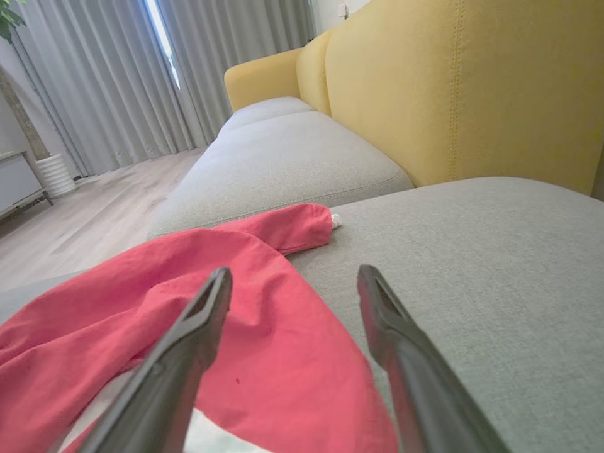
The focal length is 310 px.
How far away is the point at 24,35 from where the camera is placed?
2.898 m

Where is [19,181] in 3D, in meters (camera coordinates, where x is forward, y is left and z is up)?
(2.269, 2.156, 0.349)

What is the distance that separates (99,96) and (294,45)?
207.9 cm

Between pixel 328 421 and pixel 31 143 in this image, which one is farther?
pixel 31 143

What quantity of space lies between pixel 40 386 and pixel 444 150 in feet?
1.971

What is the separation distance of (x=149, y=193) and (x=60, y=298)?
2.245 meters

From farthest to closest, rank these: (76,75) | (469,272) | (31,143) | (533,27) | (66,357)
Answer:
1. (76,75)
2. (31,143)
3. (533,27)
4. (469,272)
5. (66,357)

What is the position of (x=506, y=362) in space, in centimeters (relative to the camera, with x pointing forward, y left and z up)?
(17.9, -12.1, -8.1)

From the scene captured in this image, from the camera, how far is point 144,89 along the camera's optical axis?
10.624ft

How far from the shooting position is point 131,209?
6.335 feet

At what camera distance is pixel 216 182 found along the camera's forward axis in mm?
697

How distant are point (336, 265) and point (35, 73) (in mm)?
4155

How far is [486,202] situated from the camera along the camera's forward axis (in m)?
0.367

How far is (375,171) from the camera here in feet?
2.064

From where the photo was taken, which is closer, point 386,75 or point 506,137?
point 506,137

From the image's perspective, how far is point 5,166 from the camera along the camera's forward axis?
2.174 m

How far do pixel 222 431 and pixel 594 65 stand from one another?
0.685m

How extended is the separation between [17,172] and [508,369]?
3.147 metres

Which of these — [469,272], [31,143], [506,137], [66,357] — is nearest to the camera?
[66,357]

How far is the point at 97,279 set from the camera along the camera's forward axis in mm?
208

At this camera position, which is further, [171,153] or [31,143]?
[171,153]

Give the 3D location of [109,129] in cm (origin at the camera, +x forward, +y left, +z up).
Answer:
(333.8, 208.5, 104.5)

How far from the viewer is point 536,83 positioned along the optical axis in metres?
0.486
